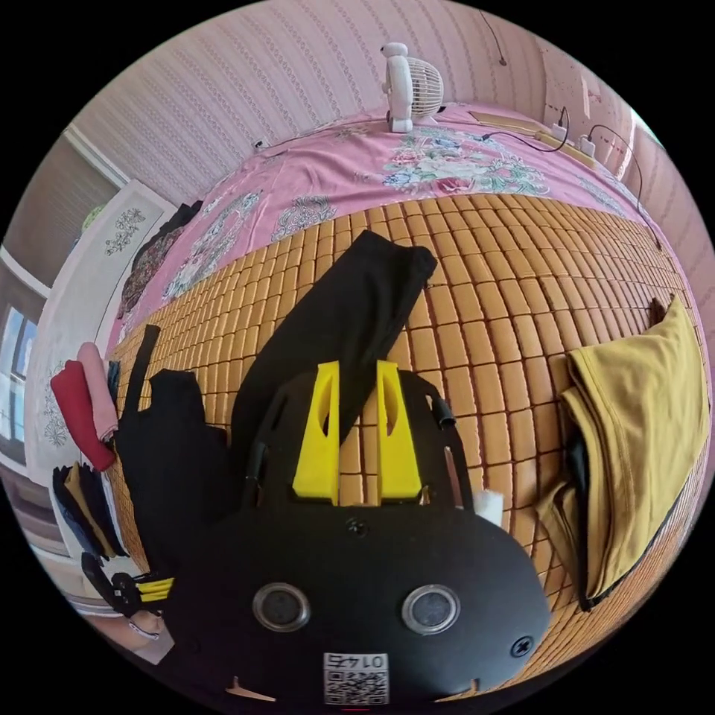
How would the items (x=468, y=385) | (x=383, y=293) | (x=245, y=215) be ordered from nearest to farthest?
(x=468, y=385) → (x=383, y=293) → (x=245, y=215)

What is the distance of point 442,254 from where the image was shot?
0.17 meters

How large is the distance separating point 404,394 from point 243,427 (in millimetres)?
163

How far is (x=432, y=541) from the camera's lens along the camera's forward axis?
39mm

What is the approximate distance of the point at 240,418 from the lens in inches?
7.06

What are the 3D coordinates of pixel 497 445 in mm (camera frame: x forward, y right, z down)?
(118, 95, 56)

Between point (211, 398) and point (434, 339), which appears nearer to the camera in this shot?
point (434, 339)

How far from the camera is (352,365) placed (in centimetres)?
16.8

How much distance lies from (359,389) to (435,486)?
0.355ft

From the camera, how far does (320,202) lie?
265 mm

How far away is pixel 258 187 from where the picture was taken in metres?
0.40

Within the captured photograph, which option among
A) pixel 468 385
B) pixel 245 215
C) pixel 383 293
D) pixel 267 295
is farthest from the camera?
pixel 245 215

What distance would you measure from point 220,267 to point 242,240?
0.205ft

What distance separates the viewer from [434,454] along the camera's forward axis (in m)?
0.07

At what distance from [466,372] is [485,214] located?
192 mm

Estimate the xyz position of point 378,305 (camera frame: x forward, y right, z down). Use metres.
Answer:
(0.174, 0.017, -0.049)

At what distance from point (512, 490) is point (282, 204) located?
494mm

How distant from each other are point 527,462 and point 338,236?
0.29 meters

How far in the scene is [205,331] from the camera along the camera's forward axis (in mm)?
249

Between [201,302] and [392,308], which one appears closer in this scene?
[392,308]

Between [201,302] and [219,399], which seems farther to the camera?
[201,302]

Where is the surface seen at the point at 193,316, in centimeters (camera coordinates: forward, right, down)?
(27.9, -27.7, -7.8)

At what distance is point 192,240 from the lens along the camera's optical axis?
1.451ft
